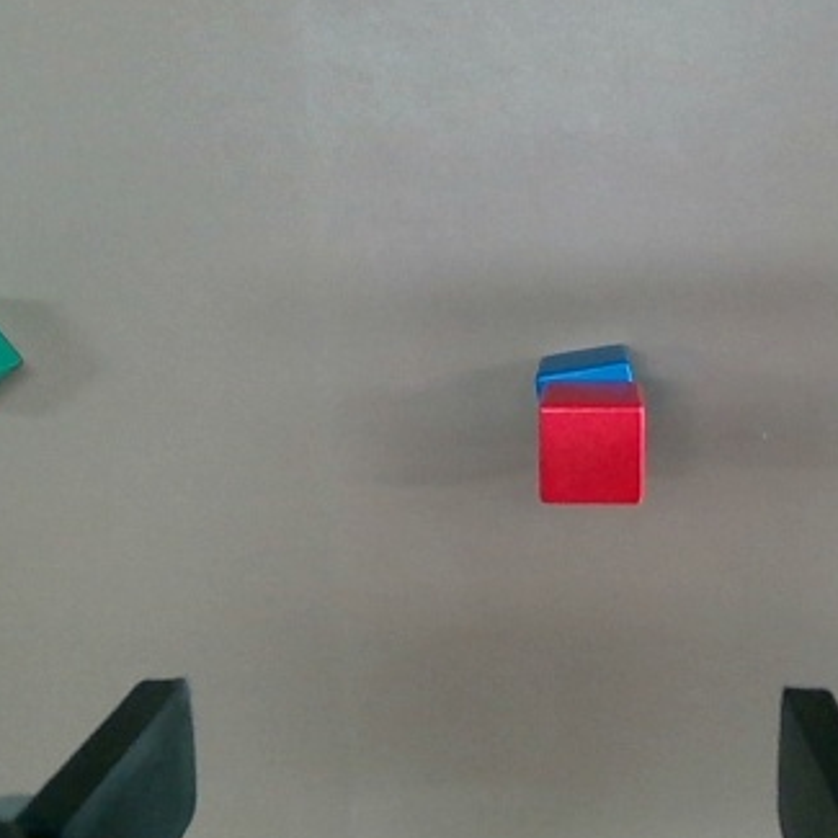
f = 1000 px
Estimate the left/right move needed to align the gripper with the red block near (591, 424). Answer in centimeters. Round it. Best guess: 3 cm to the right.
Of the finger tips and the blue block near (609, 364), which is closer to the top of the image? The blue block near (609, 364) is nearer the top of the image than the finger tips.
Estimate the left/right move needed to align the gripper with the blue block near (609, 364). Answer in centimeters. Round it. Best guess: 4 cm to the right.
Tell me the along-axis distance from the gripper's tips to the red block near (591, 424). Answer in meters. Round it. Something like 0.30 m.
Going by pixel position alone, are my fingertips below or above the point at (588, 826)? The fingertips appear above the point at (588, 826) in the photo.
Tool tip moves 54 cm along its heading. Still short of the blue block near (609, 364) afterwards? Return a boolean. False
